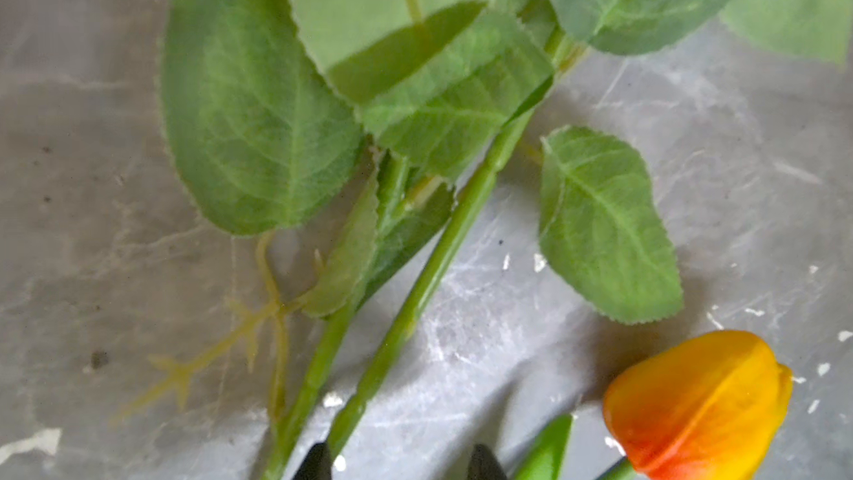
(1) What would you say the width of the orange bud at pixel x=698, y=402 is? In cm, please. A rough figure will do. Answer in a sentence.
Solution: The span of the orange bud at pixel x=698, y=402 from edge to edge is 4 cm.
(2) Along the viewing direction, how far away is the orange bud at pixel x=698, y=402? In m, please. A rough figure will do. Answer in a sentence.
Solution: The orange bud at pixel x=698, y=402 lies at roughly 0.11 m from the camera.
